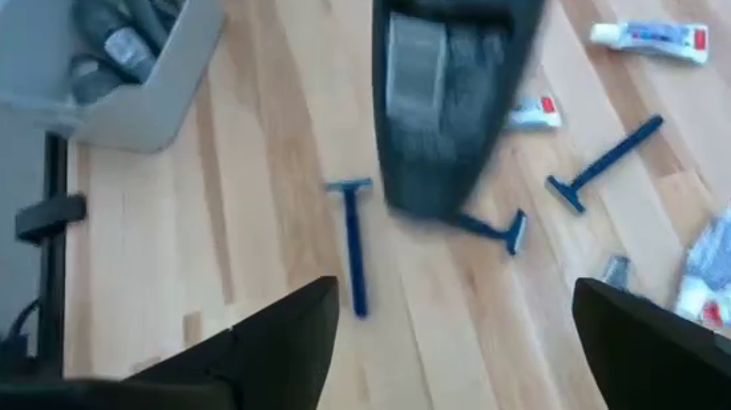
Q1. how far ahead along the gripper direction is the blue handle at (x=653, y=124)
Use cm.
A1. 27.3

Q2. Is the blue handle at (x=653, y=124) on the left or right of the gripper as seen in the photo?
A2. right

